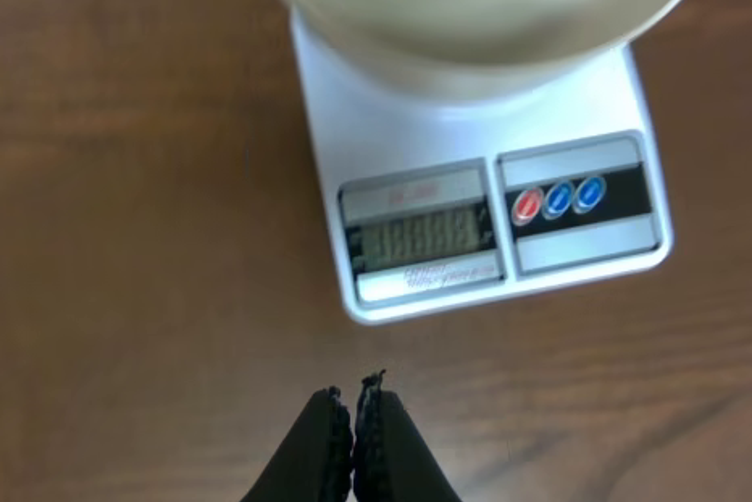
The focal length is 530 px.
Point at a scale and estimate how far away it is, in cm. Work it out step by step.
Pixel: (497, 196)
Edge pixels: (318, 173), (646, 113)
Size in pixels = √((646 − 318)² + (173 − 113)²) = 333 px
Real size ≈ 15.2 cm
Distance from the camera = focal length × real size / size in pixels = 530 × 15.2 / 333 = 24.2 cm
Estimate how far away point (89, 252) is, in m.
0.254
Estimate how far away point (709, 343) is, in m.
0.242
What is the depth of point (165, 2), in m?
0.275
